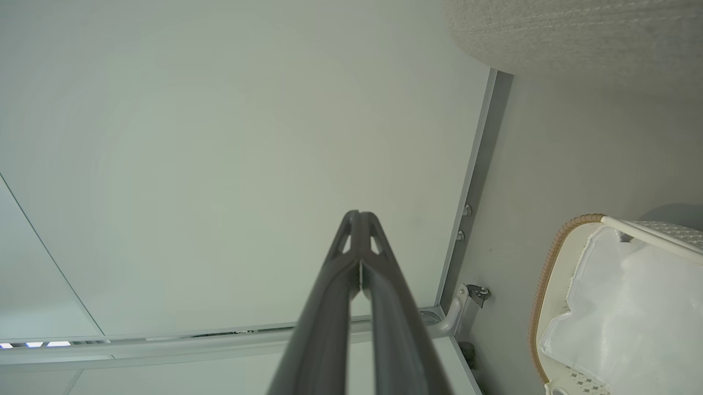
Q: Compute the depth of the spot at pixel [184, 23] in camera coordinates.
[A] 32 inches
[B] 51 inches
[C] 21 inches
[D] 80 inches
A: C
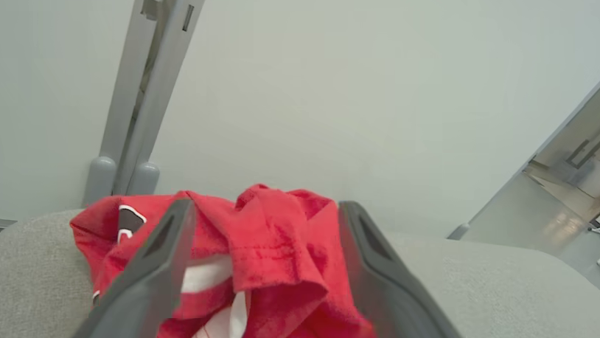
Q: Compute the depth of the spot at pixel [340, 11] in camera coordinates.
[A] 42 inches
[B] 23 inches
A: B
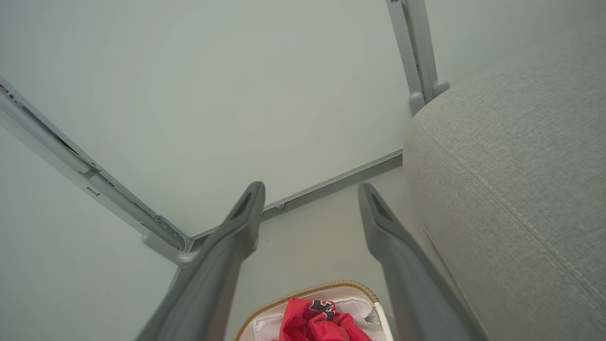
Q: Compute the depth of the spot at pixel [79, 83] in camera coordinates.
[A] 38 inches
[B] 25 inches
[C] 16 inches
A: B
